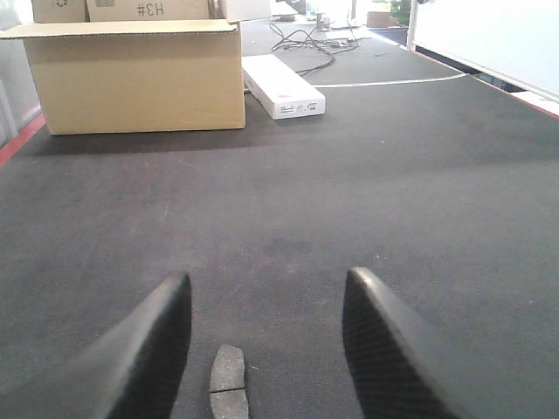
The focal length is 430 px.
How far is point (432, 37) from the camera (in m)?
1.694
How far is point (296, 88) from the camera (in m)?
1.147
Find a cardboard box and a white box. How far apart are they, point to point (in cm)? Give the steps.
Cardboard box: at (168, 74), depth ≈ 94.2 cm
White box: at (286, 95), depth ≈ 109.7 cm
Offset across the image ≈ 26.3 cm
Depth offset = 109.7 − 94.2 = 15.5 cm
Total distance = √(offset across the image² + depth offset²) = √(26.3² + 15.5²) = 30.5 cm
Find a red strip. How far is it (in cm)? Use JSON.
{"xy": [16, 143], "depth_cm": 98.1}
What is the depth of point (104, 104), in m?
0.964
